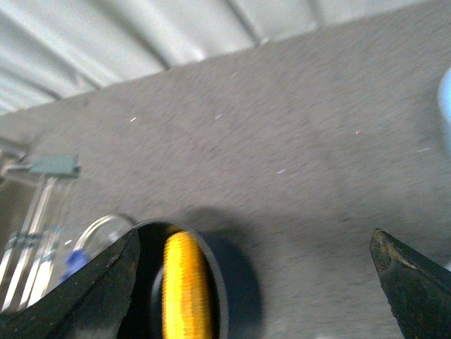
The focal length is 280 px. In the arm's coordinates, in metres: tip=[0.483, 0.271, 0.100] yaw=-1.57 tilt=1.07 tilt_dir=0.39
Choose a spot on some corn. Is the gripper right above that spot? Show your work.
Corn: pixel (187, 314)
Going straight down, the gripper lands at: (358, 272)
Offset right in the picture: about -0.141 m
Offset up in the picture: about -0.035 m
Picture right, in the arm's axes = (cos(yaw), sin(yaw)) = (cos(-1.57), sin(-1.57)) = (0.001, -1.000)
Picture up, in the arm's axes = (-sin(yaw), cos(yaw)) = (1.000, 0.001)
Move = offset right * picture right + offset up * picture up = -0.141 * (0.001, -1.000) + (-0.035) * (1.000, 0.001) = (-0.035, 0.141) m
Goal = tip + move = (0.483, 0.271) + (-0.035, 0.141) = (0.448, 0.412) m
Distance to move = sqrt((-0.035)^2 + 0.141^2) = 0.145 m
Lined up (within 0.02 m)? 0.145 >= 0.02, so no
